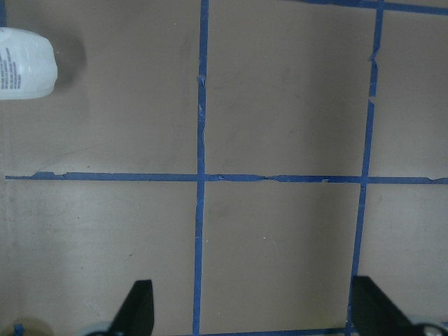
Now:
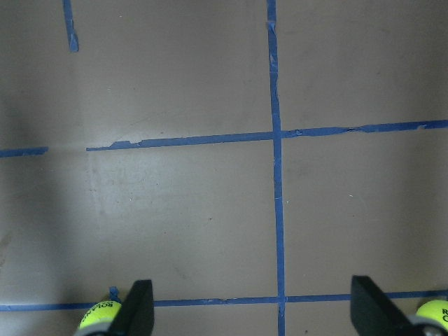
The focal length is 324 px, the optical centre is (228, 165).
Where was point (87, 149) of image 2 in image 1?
[6, 177]
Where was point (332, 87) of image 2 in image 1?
[252, 139]
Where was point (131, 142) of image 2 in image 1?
[55, 173]
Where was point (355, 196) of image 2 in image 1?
[268, 238]
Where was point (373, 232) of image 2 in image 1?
[283, 273]
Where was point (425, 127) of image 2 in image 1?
[328, 180]
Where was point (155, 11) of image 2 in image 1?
[93, 53]
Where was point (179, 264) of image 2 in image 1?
[94, 301]
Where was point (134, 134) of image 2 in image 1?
[59, 166]
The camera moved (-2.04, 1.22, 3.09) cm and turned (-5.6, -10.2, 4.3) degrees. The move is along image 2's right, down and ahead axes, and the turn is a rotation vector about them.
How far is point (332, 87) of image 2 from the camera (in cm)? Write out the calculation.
In image 1: (252, 139)
Lens distortion: small
Without the rotation = (252, 139) rotated by (5.6, 10.2, -4.3) degrees = (309, 101)
Shift in x = 309 − 332 = -23 px
Pixels from centre = 309 − 228 = 81 px
Depth = (focal length × move right − pixels from centre × move ahead) / shift = (324 × (-2.04) − 81 × 3.09) / (-23) = (-660.96 − 250.29) / (-23) = -911.25 / (-23) = 39.6 cm
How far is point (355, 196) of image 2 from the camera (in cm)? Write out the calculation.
In image 1: (268, 238)
Lens distortion: small
Without the rotation = (268, 238) rotated by (5.6, 10.2, -4.3) degrees = (332, 202)
Shift in x = 332 − 355 = -23 px
Pixels from centre = 332 − 228 = 104 px
Depth = (focal length × move right − pixels from centre × move ahead) / shift = (324 × (-2.04) − 104 × 3.09) / (-23) = (-660.96 − 321.36) / (-23) = -982.32 / (-23) = 42.7 cm
